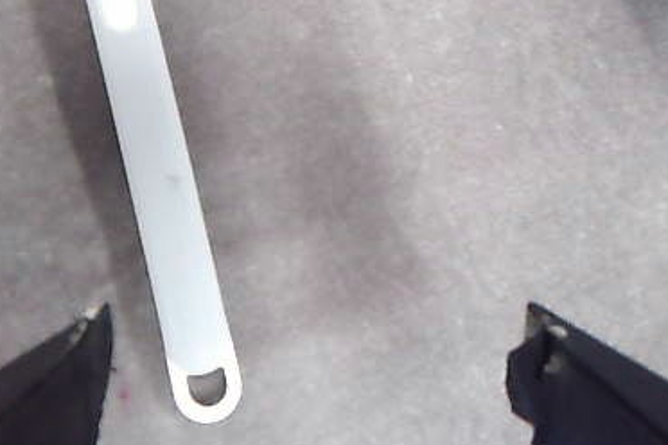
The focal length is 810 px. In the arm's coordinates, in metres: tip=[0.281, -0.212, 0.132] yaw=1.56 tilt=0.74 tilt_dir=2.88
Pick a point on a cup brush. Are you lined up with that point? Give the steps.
Cup brush: at (146, 140)
Spot straight below the gripper: (232, 417)
Gap right in the picture ~ -0.029 m
Gap up in the picture ~ 0.076 m
Picture right, in the arm's axes = (cos(yaw), sin(yaw)) = (cos(1.56), sin(1.56)) = (0.011, 1.000)
Picture up, in the arm's axes = (-sin(yaw), cos(yaw)) = (-1.000, 0.011)
Move = gap right * picture right + gap up * picture up = -0.029 * (0.011, 1.000) + 0.076 * (-1.000, 0.011) = (-0.076, -0.028) m
Goal = tip + move = (0.281, -0.212) + (-0.076, -0.028) = (0.205, -0.240) m
Length of the move = sqrt((-0.076)**2 + (-0.028)**2) = 0.081 m
Lined up (within 0.02 m)? 0.081 >= 0.02, so no
